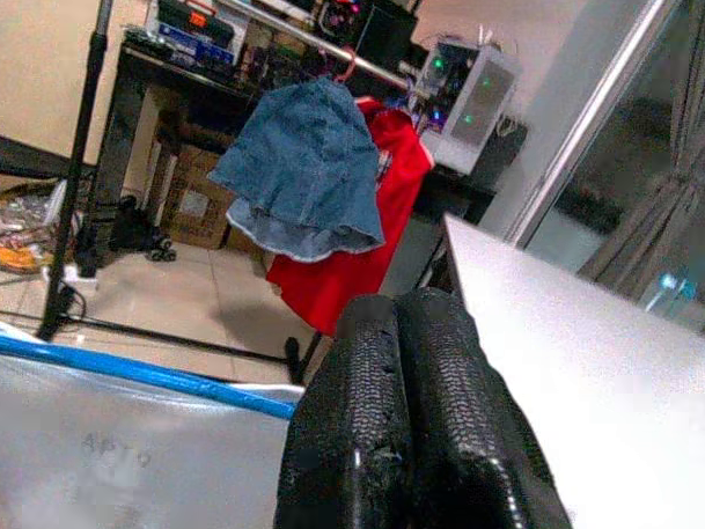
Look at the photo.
Query: Estimate depth: point (255, 188).
Result: 106.8 centimetres.
Query: Has point (126, 474) got more than 7 centimetres of space between it and the camera?
Result: Yes.
Query: What's the as-the-crow-flies distance from point (41, 382) to point (405, 132)?
Result: 95.5 centimetres.
Query: Range to point (472, 343)?
Result: 7.3 centimetres.
